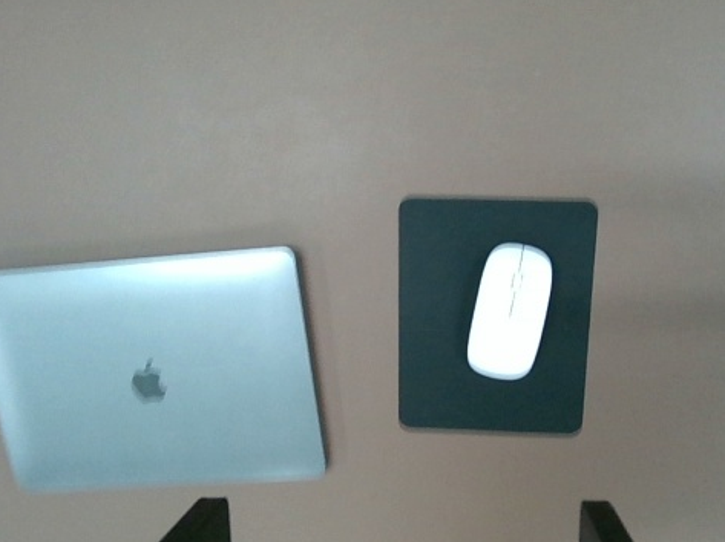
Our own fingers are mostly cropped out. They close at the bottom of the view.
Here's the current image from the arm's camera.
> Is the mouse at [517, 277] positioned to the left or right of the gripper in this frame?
right
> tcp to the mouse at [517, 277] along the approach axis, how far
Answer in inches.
around 12.7 inches
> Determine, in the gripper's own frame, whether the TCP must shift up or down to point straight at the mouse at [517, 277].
up
